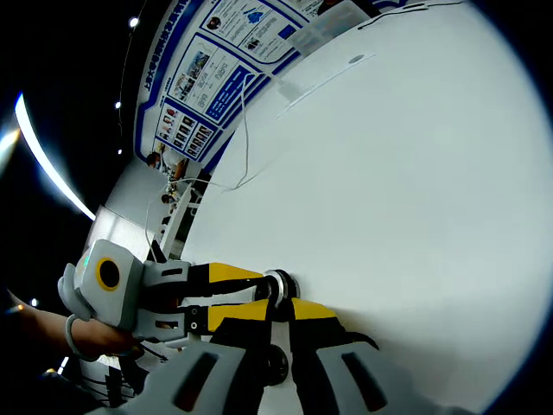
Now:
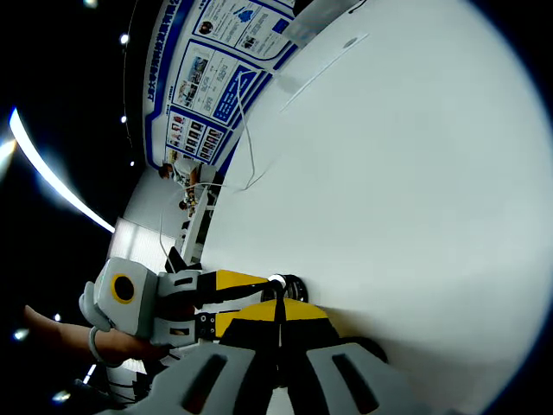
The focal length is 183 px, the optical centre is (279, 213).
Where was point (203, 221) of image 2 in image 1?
[184, 218]
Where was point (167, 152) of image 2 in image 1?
[155, 144]
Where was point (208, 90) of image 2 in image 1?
[205, 86]
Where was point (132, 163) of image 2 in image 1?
[120, 152]
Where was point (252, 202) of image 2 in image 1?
[243, 202]
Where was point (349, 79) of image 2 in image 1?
[353, 93]
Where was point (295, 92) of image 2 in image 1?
[296, 98]
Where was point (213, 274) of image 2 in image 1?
[206, 266]
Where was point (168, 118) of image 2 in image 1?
[161, 110]
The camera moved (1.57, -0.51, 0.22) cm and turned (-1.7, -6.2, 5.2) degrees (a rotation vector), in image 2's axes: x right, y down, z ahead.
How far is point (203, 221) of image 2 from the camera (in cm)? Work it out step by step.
Match in image 1: (184, 218)
Lens distortion: too large to triangulate
Depth ≈ 207.8 cm
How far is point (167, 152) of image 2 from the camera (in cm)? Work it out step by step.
Match in image 1: (155, 144)
Lens distortion: too large to triangulate
Depth ≈ 318.6 cm
